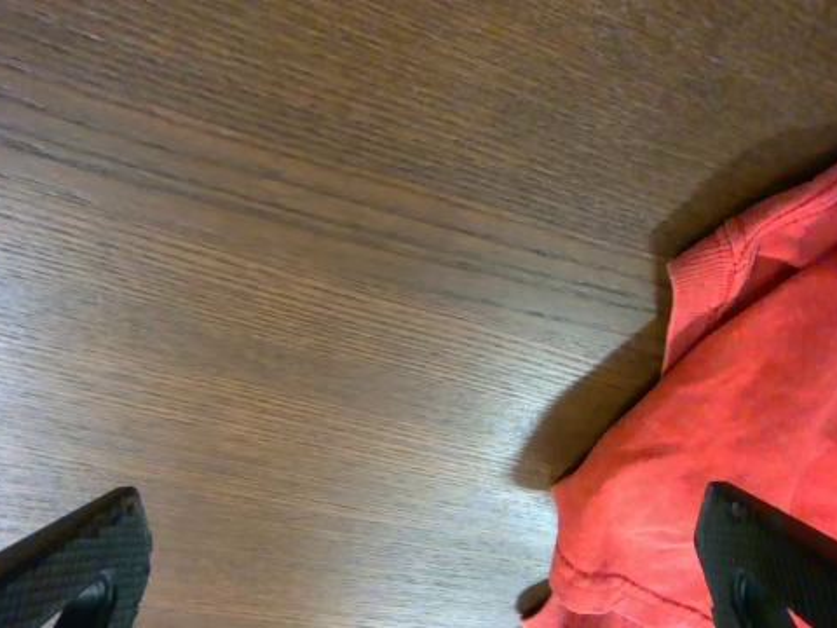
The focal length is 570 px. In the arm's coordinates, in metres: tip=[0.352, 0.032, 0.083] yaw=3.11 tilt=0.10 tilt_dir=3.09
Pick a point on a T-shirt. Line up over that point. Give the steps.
T-shirt: pixel (815, 400)
Spot straight below the gripper: (396, 290)
Error right in the picture ~ 0.130 m
Error up in the picture ~ -0.028 m
Picture right, in the arm's axes = (cos(yaw), sin(yaw)) = (cos(3.11), sin(3.11)) = (-1.000, 0.032)
Picture up, in the arm's axes = (-sin(yaw), cos(yaw)) = (-0.032, -1.000)
Move = error right * picture right + error up * picture up = 0.130 * (-1.000, 0.032) + (-0.028) * (-0.032, -1.000) = (-0.129, 0.032) m
Goal = tip + move = (0.352, 0.032) + (-0.129, 0.032) = (0.223, 0.064) m
Distance to move = sqrt((-0.129)**2 + 0.032**2) = 0.133 m
Lined up already (within 0.02 m)? 0.133 >= 0.02, so no
